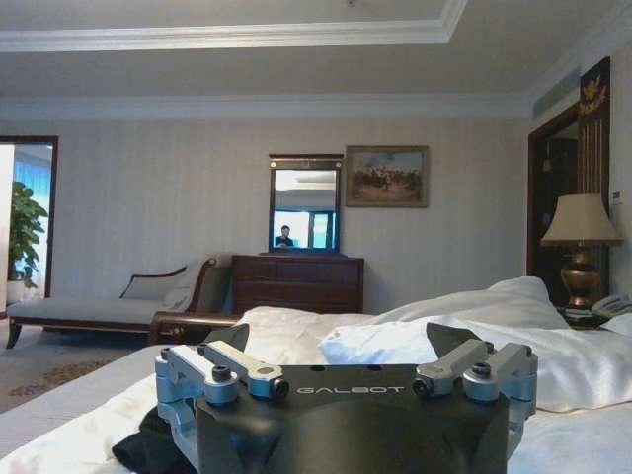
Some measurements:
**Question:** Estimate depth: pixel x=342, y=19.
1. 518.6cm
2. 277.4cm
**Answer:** 2. 277.4cm

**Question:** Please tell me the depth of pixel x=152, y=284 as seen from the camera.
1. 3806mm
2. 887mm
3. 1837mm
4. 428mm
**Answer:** 1. 3806mm

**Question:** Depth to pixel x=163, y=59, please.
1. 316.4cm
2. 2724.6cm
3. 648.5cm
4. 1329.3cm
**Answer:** 1. 316.4cm

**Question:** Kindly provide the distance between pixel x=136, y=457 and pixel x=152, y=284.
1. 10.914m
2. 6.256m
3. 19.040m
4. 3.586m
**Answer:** 4. 3.586m

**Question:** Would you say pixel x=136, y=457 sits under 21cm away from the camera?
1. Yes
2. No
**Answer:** 2. No

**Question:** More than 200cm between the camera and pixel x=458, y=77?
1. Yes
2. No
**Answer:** 1. Yes

